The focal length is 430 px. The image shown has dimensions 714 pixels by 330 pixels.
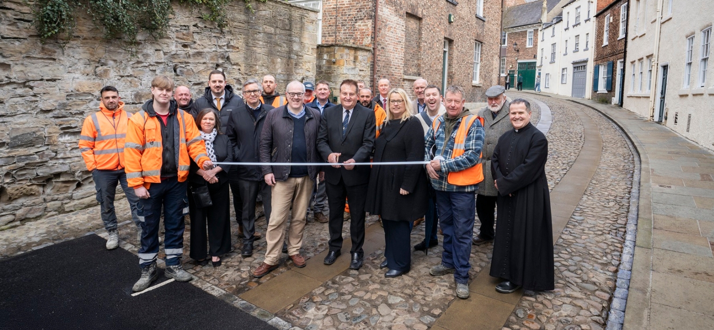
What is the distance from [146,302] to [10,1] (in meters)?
4.54

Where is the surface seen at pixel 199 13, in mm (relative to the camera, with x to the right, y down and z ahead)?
(-2790, -2673, 7676)

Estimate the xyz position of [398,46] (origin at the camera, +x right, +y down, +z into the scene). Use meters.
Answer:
(1.38, -3.95, 14.48)

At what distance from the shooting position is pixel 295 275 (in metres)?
4.65

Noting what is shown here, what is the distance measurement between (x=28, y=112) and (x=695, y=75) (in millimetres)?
15260

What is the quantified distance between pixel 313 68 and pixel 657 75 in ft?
44.0

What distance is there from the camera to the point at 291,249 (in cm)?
496

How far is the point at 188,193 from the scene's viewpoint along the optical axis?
487 cm

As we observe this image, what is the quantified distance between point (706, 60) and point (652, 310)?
11.0 metres

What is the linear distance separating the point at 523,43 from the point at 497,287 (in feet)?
146

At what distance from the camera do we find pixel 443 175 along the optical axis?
14.1 feet

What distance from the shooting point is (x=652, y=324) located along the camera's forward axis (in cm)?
359

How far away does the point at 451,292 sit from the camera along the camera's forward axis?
13.9 feet

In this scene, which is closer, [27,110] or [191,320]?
[191,320]

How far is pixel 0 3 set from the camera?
18.2 feet

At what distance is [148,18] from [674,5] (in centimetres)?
1579

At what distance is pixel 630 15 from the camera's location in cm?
2016

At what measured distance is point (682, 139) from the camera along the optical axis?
41.2 ft

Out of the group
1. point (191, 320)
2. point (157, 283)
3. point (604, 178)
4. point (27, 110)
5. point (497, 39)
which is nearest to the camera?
point (191, 320)

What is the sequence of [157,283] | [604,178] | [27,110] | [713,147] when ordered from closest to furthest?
[157,283]
[27,110]
[604,178]
[713,147]

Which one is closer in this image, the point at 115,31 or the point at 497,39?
the point at 115,31

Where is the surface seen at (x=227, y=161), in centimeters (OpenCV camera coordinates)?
(-148, -4, 496)

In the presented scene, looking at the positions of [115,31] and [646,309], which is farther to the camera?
[115,31]
